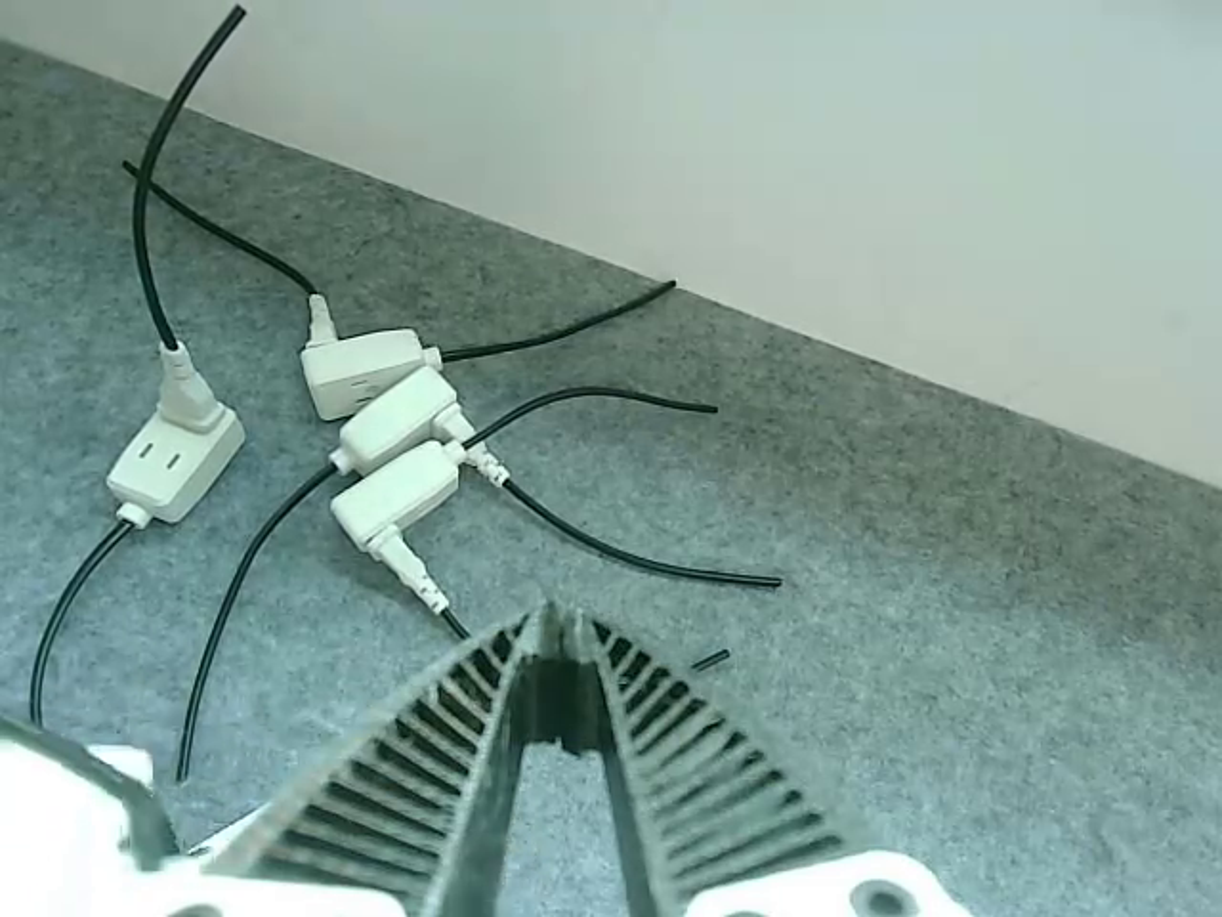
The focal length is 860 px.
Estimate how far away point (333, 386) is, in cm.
35.9
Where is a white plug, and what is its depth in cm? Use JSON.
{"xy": [188, 440], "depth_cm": 34.3}
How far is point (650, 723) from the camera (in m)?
0.103
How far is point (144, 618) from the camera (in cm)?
32.8
